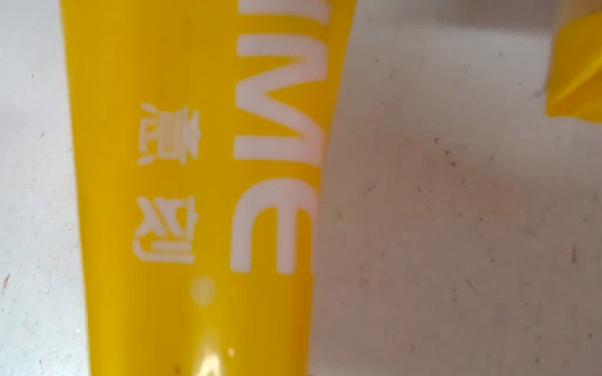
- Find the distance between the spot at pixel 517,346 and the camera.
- 7.1 inches.
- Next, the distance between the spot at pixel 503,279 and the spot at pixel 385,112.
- 3.1 inches.
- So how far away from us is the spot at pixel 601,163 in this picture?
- 7.6 inches.
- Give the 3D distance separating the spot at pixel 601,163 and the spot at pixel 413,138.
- 2.7 inches.
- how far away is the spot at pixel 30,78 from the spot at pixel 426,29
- 7.5 inches.
